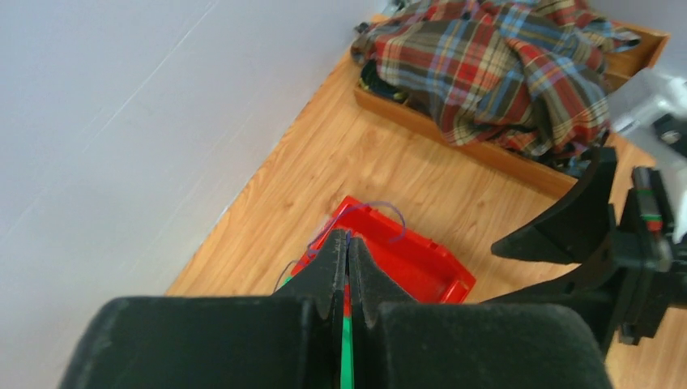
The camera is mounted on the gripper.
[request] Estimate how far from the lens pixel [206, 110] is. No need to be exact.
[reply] About 18 in.
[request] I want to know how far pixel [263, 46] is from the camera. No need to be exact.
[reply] About 19 in.
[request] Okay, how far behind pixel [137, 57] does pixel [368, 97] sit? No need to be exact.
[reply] About 7 in.
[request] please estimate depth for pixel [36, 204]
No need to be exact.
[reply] About 13 in.
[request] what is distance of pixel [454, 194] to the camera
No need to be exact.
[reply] About 19 in.
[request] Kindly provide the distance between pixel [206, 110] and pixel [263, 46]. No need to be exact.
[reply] About 5 in.
